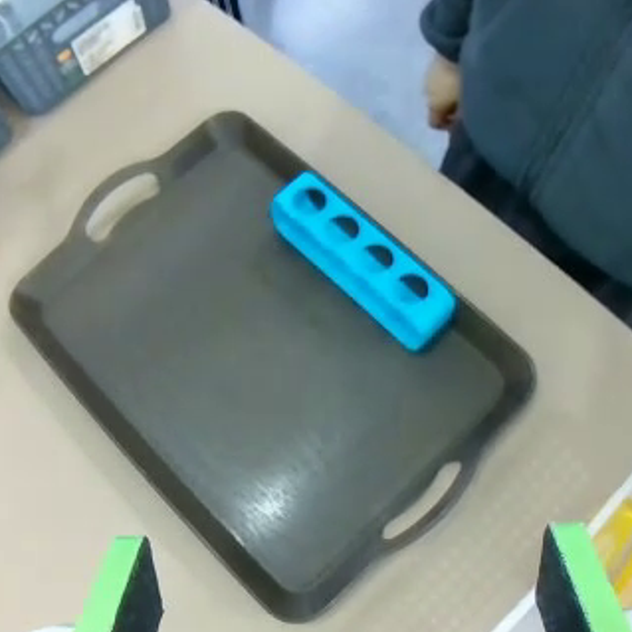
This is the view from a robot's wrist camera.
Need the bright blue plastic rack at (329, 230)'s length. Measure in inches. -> 6.9
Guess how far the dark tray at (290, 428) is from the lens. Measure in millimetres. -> 580
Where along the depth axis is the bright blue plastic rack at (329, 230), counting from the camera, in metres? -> 0.587
